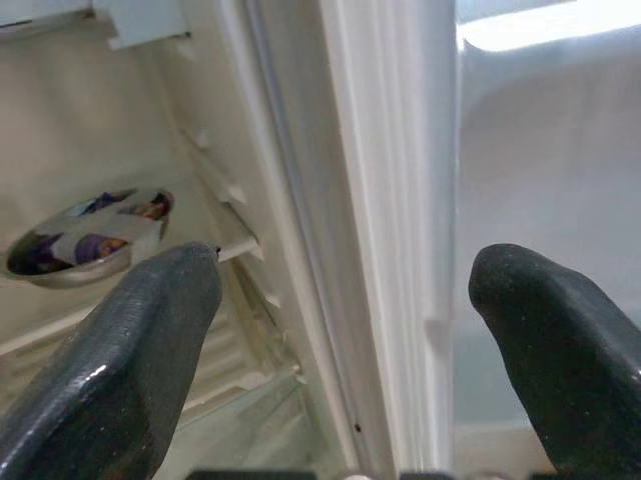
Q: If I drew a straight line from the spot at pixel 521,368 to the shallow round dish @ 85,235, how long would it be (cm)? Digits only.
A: 41.4
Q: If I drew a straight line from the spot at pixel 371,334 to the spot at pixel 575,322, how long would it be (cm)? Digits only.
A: 16.2
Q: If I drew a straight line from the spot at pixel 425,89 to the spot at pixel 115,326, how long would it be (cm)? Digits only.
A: 10.6
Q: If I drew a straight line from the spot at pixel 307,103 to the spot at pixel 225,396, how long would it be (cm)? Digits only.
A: 38.3
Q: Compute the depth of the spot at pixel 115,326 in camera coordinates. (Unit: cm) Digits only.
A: 6.1
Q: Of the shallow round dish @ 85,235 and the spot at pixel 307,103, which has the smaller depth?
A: spot at pixel 307,103
